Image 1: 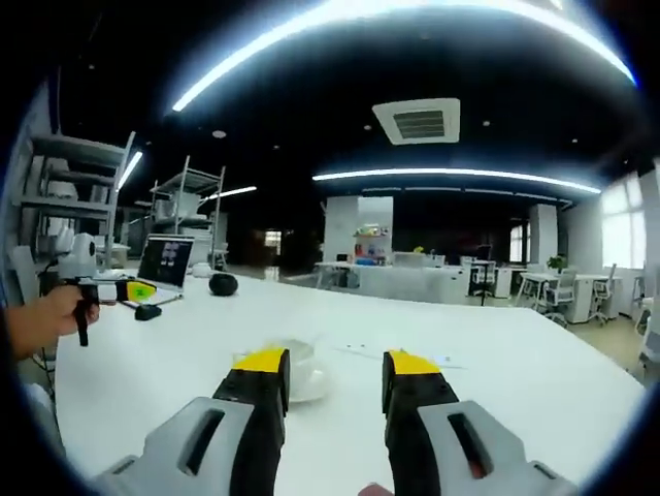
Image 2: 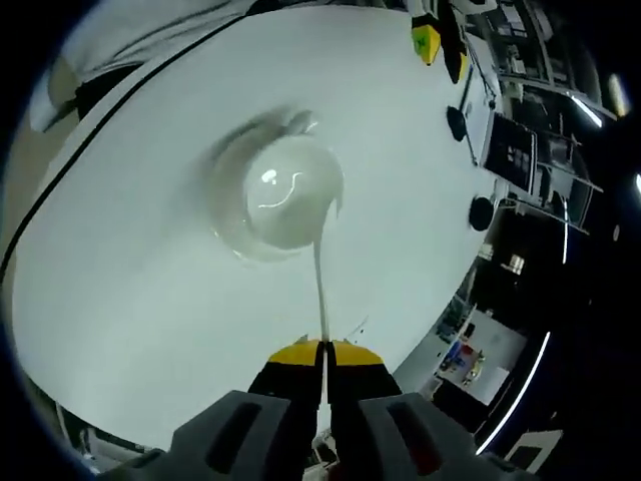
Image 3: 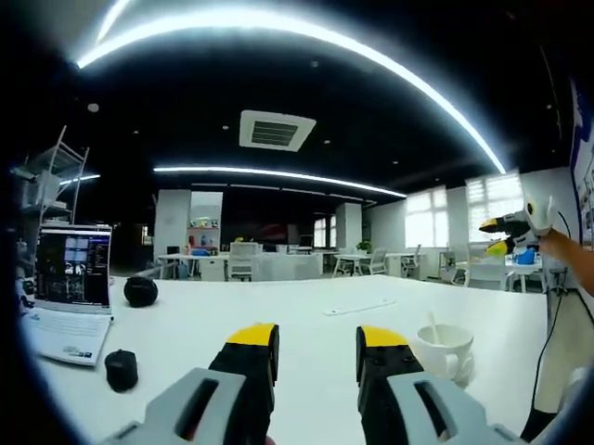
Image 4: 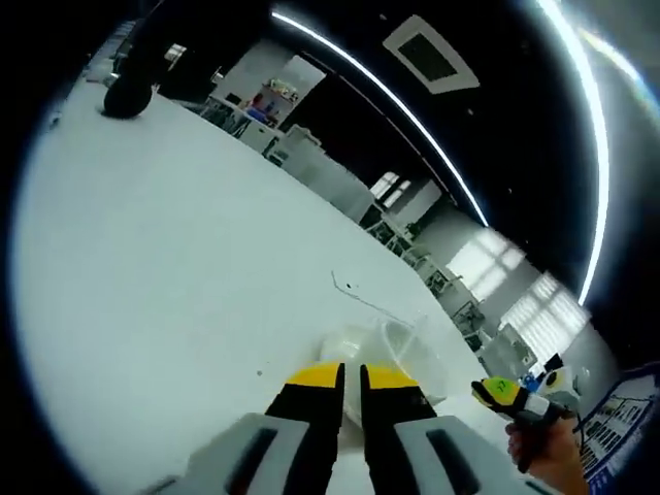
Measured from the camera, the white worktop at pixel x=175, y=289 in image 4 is 14.3 centimeters away.
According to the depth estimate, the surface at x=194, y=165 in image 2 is 16.9 centimeters from the camera.
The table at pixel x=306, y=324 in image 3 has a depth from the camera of 49.2 centimeters.
